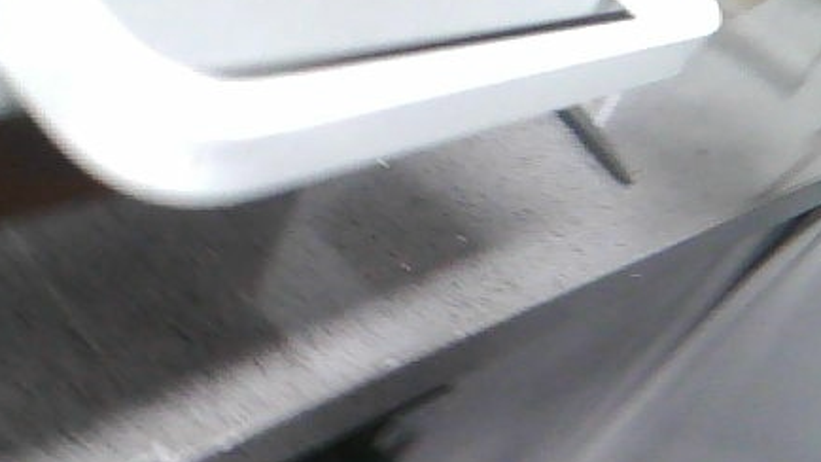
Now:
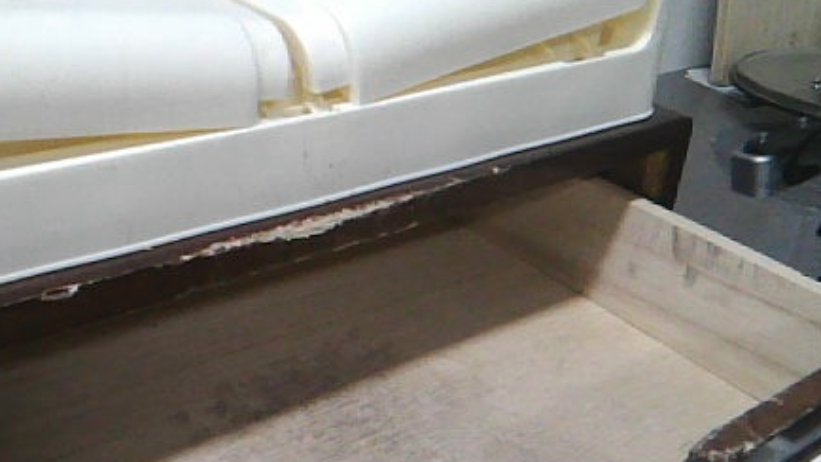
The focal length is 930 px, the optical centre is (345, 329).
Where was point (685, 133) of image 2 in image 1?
out of view
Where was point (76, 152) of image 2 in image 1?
out of view
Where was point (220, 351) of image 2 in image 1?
out of view
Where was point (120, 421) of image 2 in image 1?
out of view
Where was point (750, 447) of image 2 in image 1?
out of view
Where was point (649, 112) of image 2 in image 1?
out of view
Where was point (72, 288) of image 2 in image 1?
out of view
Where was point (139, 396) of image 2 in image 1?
out of view
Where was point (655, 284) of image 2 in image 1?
out of view
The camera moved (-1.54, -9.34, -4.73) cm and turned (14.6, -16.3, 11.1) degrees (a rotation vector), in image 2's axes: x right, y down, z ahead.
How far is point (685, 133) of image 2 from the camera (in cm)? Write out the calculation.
In image 1: out of view, so can't triangulate
Estimated depth: about 36.9 cm
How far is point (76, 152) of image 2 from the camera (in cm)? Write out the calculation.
In image 1: out of view, so can't triangulate
Estimated depth: about 23.0 cm
